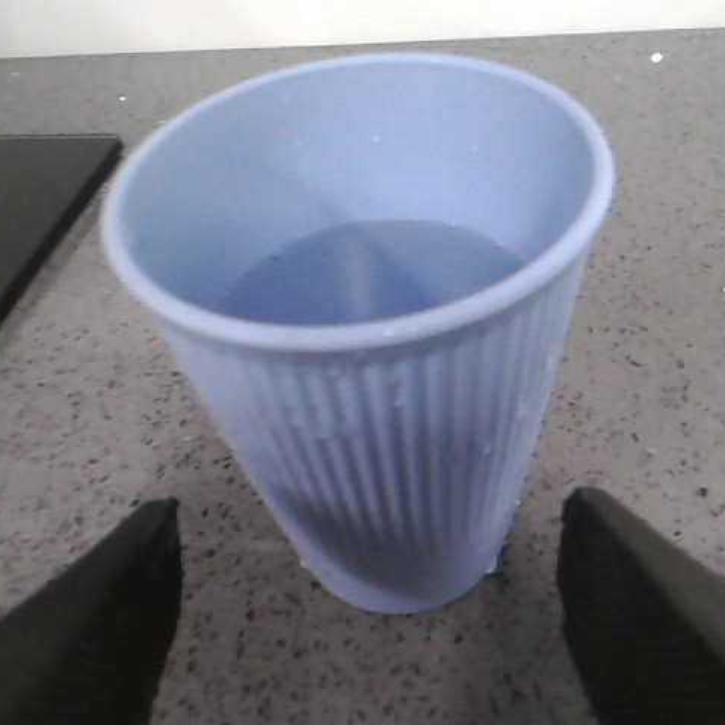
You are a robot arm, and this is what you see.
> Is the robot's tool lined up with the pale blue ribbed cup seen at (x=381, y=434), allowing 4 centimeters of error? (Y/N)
Y
